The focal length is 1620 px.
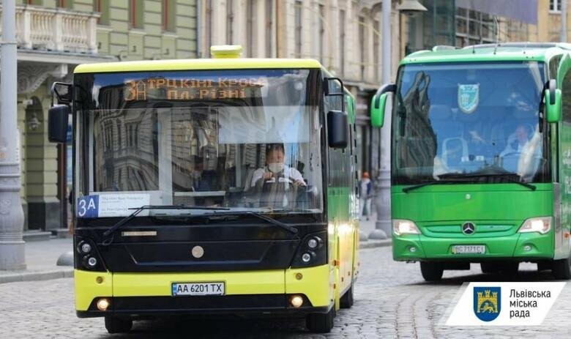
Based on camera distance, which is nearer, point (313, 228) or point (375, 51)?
point (313, 228)

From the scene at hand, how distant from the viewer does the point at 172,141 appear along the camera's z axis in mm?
13836

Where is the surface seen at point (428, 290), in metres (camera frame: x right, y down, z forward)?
(1.86, 1.57, 21.06)

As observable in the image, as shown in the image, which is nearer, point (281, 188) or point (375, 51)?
point (281, 188)

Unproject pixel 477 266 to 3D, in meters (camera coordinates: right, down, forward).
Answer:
(3.31, 1.68, 27.88)

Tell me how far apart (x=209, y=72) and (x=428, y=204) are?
799 cm

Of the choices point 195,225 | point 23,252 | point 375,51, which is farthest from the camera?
point 375,51

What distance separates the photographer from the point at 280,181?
13.8m

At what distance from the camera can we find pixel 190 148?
45.1 ft

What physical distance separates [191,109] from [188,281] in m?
1.47

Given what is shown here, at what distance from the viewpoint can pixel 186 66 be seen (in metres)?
13.9

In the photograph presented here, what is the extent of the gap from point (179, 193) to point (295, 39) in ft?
131

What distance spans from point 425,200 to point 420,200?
7 centimetres

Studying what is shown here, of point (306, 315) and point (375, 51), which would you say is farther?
point (375, 51)

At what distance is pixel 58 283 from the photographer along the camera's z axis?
23.7 meters

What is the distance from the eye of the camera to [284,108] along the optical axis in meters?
13.9

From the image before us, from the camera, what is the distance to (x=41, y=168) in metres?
39.2

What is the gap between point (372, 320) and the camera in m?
16.4

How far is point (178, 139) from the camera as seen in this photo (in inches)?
545

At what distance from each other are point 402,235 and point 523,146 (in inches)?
79.5

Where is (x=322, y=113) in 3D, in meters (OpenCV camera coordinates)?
(0.32, -0.48, 13.91)

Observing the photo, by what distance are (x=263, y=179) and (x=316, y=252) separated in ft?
2.52

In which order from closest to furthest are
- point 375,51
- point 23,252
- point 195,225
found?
point 195,225
point 23,252
point 375,51
